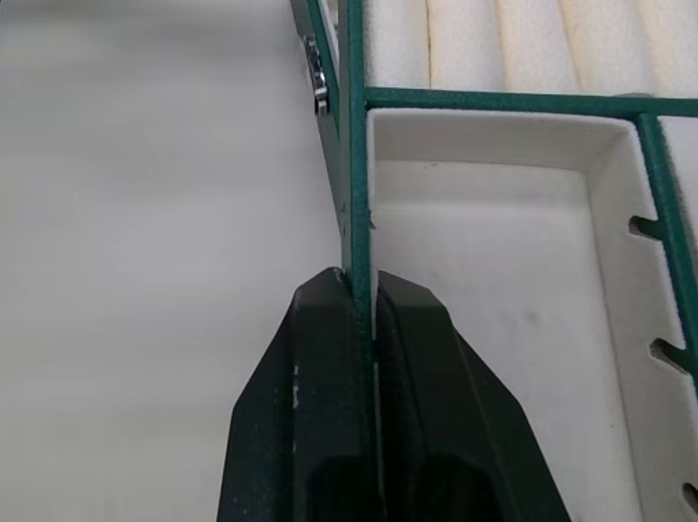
**Question:** closest to cam between the spot at 623,327 and the spot at 311,338?
**Answer:** the spot at 311,338

**Question:** is the spot at 576,17 closer than 2 in to the camera
**Answer:** no

**Question:** please estimate depth for the spot at 605,350
**Answer:** about 4.5 in

